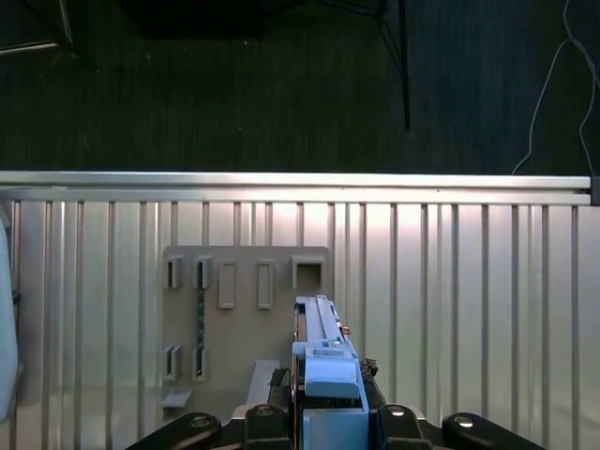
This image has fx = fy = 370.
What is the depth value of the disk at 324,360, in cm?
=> Approx. 13.2 centimeters
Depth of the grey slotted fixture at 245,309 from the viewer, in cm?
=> Approx. 45.6 centimeters
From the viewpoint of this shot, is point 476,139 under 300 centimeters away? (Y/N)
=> Y
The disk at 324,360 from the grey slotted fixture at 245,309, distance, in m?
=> Approx. 0.337 meters
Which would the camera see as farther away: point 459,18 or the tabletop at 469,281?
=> Point 459,18
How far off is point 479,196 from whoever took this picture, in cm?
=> Approx. 47.6 centimeters
